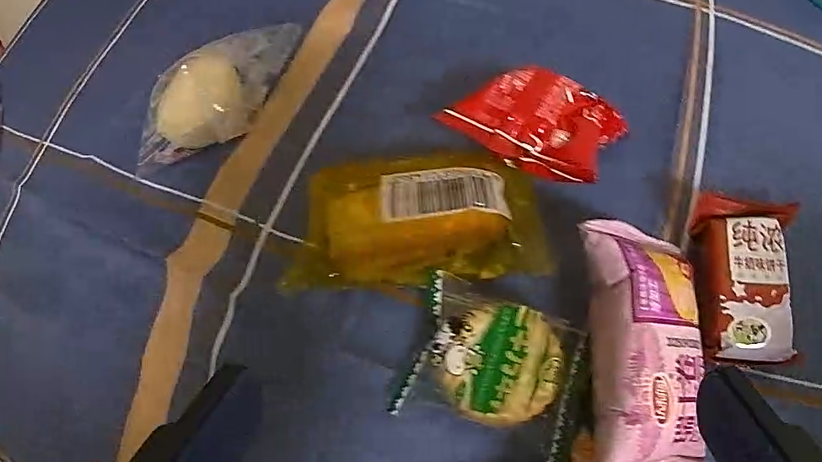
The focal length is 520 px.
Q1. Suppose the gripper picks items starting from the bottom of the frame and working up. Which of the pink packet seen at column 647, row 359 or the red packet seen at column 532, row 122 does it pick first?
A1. The pink packet.

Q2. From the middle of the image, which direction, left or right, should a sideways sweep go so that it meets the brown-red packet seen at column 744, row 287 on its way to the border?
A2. Right.

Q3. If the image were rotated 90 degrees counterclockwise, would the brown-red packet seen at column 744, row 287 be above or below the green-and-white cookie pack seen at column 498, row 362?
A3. Above.

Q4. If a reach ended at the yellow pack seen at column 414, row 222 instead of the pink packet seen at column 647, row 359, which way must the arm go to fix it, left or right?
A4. Right.

